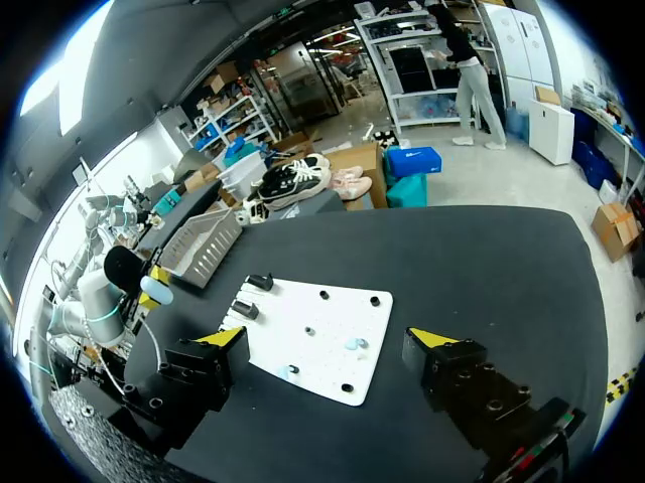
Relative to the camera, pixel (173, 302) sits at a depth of 20.5 in.
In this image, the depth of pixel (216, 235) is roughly 20.5 in.
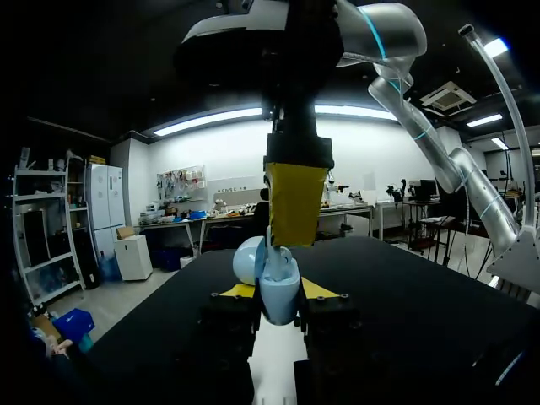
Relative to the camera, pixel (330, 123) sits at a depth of 121.3 in.
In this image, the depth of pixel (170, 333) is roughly 7.4 in.
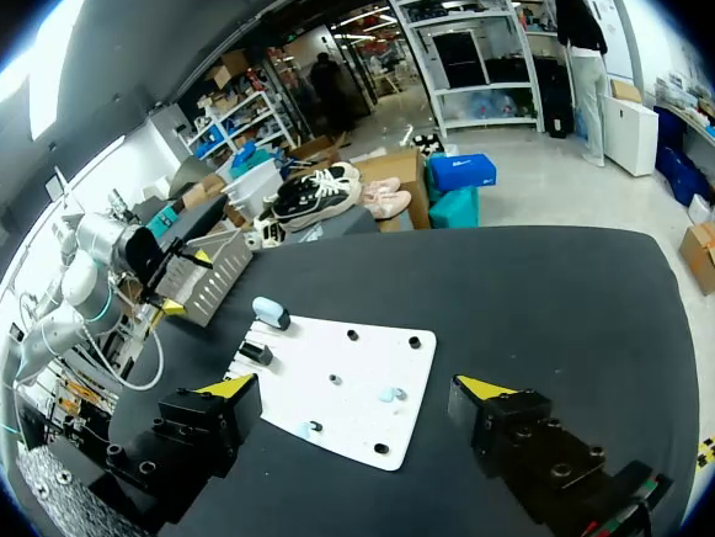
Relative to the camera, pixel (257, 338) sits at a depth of 15.2 in.
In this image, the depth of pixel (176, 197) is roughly 130.1 in.
